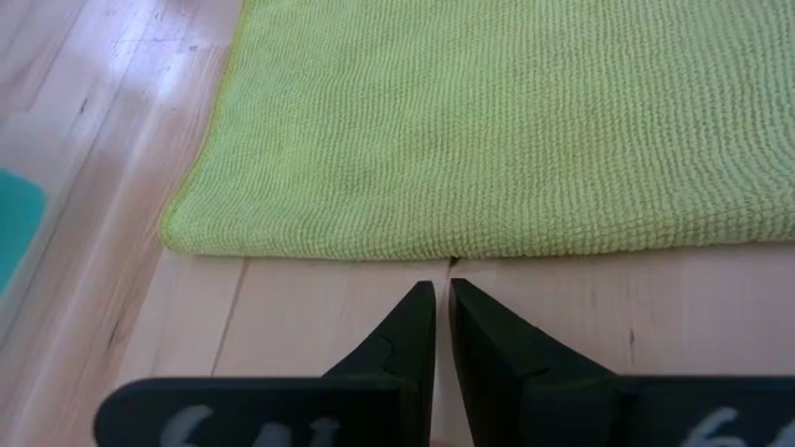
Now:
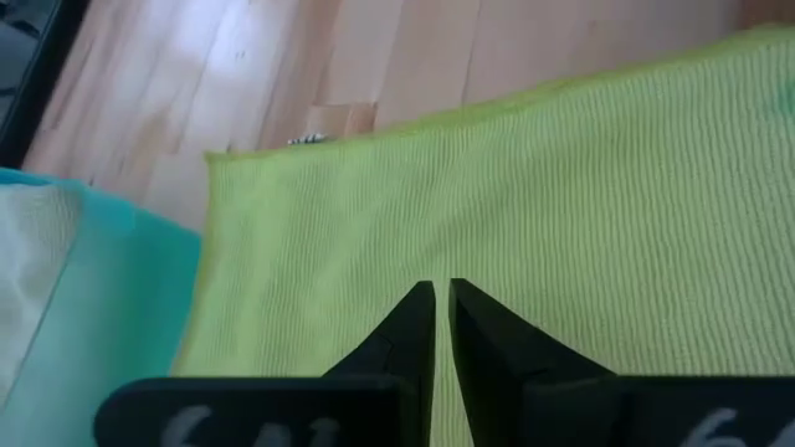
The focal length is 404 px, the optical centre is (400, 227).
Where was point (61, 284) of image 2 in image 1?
out of view
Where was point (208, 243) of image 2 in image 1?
[47, 197]
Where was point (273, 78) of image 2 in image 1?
[140, 33]
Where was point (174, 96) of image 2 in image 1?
[35, 57]
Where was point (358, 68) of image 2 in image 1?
[221, 17]
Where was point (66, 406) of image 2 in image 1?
out of view
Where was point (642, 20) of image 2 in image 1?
out of view
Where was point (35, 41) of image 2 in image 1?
out of view
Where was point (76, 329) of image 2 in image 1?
out of view
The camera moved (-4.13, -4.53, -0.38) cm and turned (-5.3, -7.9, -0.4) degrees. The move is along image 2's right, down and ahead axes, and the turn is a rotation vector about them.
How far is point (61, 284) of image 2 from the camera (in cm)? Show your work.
In image 1: out of view, so can't triangulate
Depth by eye ≈ 16.4 cm
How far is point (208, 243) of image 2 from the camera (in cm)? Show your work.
In image 1: (47, 197)
Lens distortion: small
Without the rotation = (47, 197) rotated by (5.3, 7.9, 0.4) degrees = (132, 162)
Disparity in y = 162 − 243 = -81 px
Pixels from centre = 162 − 227 = -65 px
Depth = (focal length × move down − pixels from centre × move ahead) / disparity = (404 × (-4.53) − (-65) × (-0.38)) / (-81) = (-1830.12 − 24.7) / (-81) = -1854.82 / (-81) = 22.9 cm
